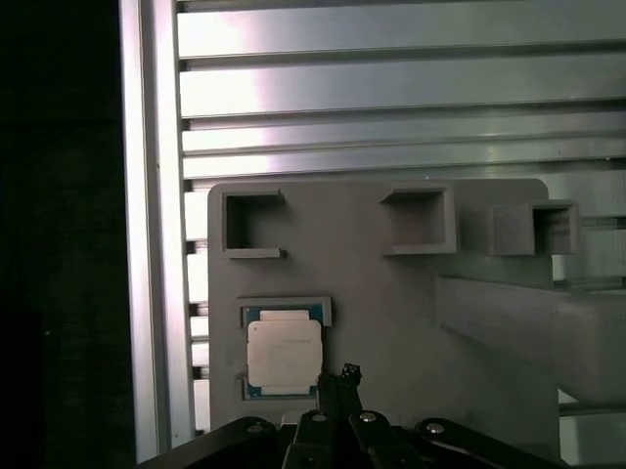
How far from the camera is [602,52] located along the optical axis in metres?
0.262

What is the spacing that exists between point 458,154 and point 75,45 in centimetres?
123.3

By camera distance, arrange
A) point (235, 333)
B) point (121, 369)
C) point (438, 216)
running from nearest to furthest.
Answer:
point (438, 216) < point (235, 333) < point (121, 369)

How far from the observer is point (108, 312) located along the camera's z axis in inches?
42.17

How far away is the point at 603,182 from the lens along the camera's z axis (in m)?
0.255

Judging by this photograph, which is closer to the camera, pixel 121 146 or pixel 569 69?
pixel 569 69

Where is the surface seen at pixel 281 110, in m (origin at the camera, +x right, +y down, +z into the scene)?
(-0.020, -0.084, 0.252)

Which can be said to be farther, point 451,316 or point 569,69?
point 569,69

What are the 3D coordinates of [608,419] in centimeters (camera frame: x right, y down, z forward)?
(19.3, 11.7, 24.9)

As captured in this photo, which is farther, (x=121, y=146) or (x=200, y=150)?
(x=121, y=146)

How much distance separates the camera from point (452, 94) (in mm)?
255

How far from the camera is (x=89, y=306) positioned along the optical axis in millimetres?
1071

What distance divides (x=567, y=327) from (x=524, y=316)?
2.7 cm

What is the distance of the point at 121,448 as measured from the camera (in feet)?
3.457

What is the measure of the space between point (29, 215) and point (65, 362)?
425 millimetres

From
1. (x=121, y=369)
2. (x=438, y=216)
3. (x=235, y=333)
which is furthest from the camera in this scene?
(x=121, y=369)

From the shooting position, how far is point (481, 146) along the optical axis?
255 millimetres

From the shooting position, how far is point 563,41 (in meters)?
0.257

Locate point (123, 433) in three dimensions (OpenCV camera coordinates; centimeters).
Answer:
(-51.8, 53.4, 105.6)

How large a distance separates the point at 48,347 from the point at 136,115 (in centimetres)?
109.1

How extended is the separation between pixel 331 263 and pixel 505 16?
20.3 centimetres

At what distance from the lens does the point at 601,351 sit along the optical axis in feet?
0.341

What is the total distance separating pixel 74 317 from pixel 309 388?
107.8 centimetres
